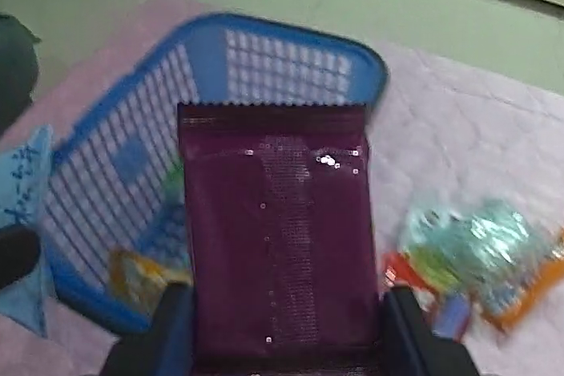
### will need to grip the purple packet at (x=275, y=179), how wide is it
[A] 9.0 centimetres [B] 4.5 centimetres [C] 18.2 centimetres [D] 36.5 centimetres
[B] 4.5 centimetres

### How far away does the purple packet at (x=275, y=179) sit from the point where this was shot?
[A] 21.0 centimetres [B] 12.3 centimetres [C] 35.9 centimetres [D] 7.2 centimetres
[B] 12.3 centimetres

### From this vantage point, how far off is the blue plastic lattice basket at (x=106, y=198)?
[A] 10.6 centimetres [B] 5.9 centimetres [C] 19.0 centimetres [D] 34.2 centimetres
[D] 34.2 centimetres

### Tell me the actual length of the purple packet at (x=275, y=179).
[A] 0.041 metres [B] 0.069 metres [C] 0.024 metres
[B] 0.069 metres

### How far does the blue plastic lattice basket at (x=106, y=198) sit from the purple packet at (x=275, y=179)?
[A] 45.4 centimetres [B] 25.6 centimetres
[B] 25.6 centimetres

